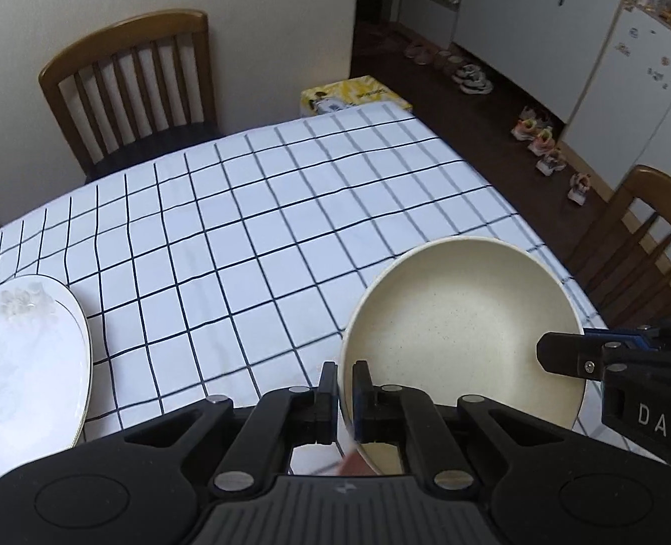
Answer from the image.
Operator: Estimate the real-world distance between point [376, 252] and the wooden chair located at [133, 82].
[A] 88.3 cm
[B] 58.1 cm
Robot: [A] 88.3 cm
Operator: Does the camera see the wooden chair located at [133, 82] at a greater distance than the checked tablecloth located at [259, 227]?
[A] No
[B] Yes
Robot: [B] Yes
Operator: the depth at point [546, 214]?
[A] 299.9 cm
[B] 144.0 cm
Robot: [B] 144.0 cm
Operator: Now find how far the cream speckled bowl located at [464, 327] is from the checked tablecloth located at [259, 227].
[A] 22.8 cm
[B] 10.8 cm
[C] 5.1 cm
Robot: [A] 22.8 cm
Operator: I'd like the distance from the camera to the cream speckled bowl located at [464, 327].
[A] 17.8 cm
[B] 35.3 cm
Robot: [A] 17.8 cm
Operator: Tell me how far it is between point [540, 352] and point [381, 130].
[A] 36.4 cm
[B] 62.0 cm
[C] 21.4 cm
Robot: [A] 36.4 cm
